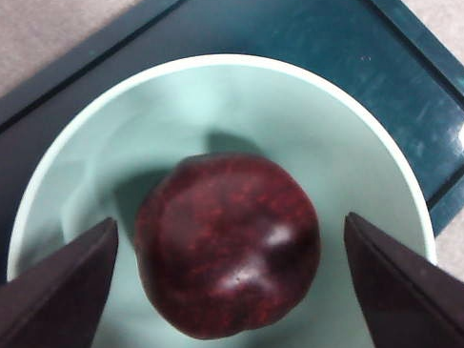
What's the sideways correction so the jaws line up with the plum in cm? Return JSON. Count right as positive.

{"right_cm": -0.2}

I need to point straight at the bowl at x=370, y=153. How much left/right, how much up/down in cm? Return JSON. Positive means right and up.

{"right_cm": 4.4, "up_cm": 1.2}

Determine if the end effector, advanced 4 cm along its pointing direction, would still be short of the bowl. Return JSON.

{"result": false}

